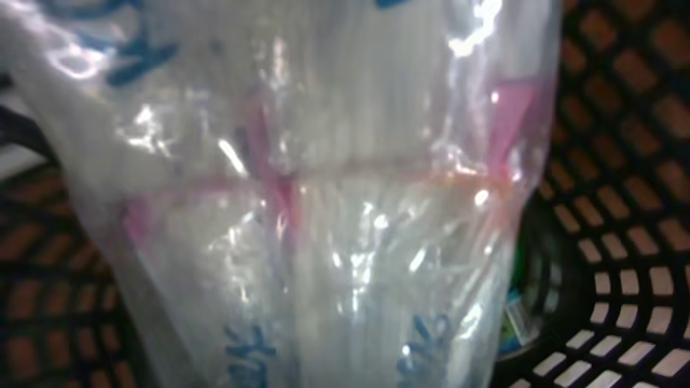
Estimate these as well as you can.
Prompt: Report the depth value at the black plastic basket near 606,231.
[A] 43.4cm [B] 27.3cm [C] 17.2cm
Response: [B] 27.3cm

